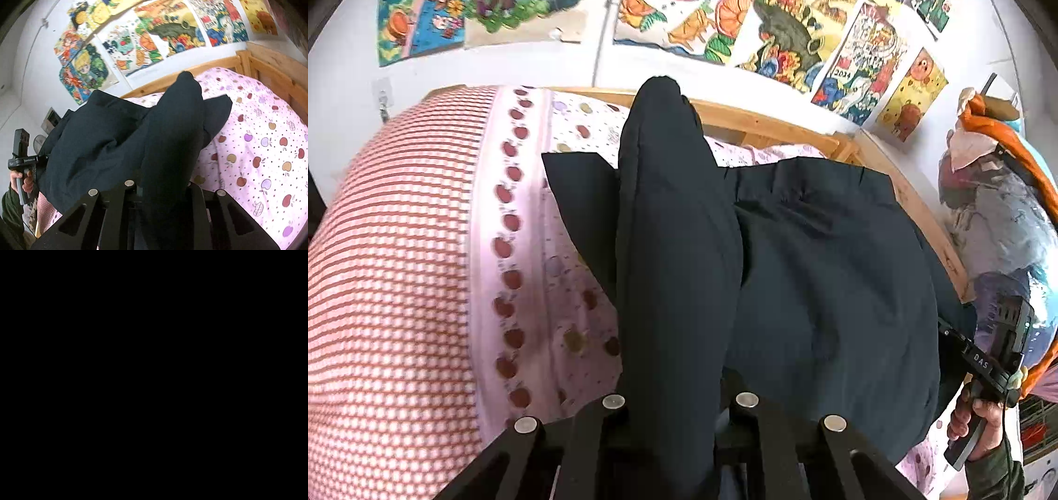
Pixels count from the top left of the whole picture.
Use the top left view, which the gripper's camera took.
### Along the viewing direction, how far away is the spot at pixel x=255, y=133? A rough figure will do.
16 centimetres

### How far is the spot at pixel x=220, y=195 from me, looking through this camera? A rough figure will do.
6 centimetres

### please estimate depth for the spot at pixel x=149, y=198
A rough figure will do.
7 centimetres

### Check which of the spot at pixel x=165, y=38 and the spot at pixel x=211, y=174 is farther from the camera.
the spot at pixel x=165, y=38

